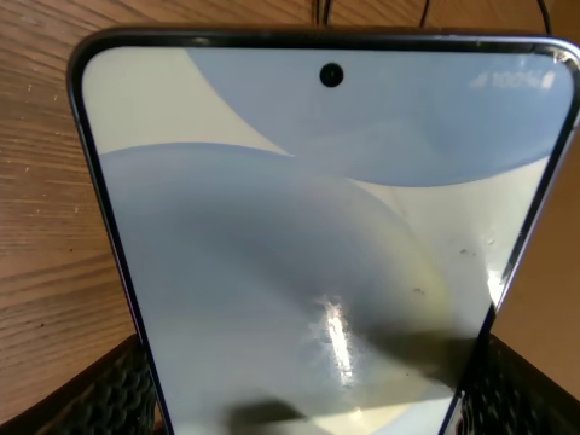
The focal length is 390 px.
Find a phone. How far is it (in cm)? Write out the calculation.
Position in the image: (323, 163)
Opposite edges: (108, 230), (527, 235)
Size in the image = sqrt((527 - 108)^2 + (235 - 230)^2) = 419 px
Physical size: about 7.6 cm
Distance from the camera = focal length * physical size / size in the image = 390 * 7.6 / 419 = 7.1 cm
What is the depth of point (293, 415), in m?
0.10
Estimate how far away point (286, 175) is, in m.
0.07
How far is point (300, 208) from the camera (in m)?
0.07
